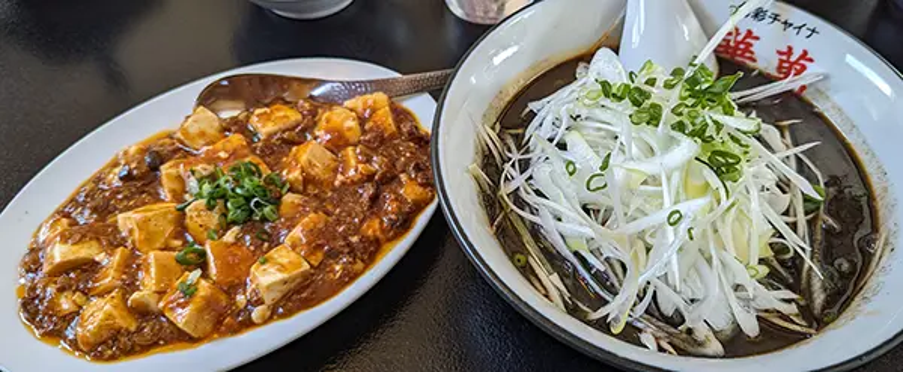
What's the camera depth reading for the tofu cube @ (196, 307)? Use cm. 52.7 cm
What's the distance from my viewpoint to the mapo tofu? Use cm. 56.4 cm
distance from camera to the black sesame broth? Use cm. 53.7 cm
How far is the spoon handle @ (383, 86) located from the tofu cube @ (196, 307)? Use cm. 16.5 cm
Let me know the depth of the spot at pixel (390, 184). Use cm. 58.7 cm
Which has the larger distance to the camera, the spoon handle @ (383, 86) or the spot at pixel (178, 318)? The spoon handle @ (383, 86)
